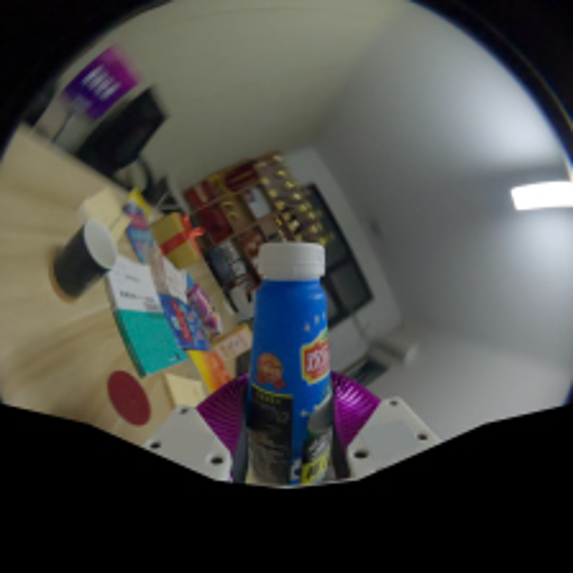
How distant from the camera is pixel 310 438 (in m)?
0.10

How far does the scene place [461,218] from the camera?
1.68 m

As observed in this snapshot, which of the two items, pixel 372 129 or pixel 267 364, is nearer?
pixel 267 364

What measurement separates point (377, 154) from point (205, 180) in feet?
8.07

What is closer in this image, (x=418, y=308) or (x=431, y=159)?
(x=431, y=159)

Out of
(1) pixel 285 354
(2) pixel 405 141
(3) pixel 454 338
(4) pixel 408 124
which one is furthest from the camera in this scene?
(3) pixel 454 338

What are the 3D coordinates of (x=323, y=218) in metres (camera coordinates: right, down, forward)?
(0.590, -1.102, 3.562)

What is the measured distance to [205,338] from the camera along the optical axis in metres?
0.68

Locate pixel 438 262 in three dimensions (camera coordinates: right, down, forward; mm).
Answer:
(1913, -293, 2354)

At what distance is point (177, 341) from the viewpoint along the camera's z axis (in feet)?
1.58

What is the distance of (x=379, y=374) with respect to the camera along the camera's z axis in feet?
10.06

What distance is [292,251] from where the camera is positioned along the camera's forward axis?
9.7cm

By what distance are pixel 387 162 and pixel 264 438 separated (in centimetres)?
291.5

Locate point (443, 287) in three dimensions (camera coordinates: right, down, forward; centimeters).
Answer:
(208.8, 3.4, 245.9)

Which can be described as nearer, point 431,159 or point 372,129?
point 431,159

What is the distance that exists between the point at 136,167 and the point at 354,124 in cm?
262.9

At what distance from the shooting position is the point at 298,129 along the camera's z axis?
104.18 inches

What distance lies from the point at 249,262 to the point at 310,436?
326.0 cm

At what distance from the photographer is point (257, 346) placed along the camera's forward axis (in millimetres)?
101

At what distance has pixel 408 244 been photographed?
2.77 metres

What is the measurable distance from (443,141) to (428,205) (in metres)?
0.85

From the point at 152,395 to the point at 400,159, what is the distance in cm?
281.2

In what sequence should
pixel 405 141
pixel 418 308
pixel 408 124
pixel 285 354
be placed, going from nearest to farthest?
pixel 285 354 → pixel 408 124 → pixel 405 141 → pixel 418 308
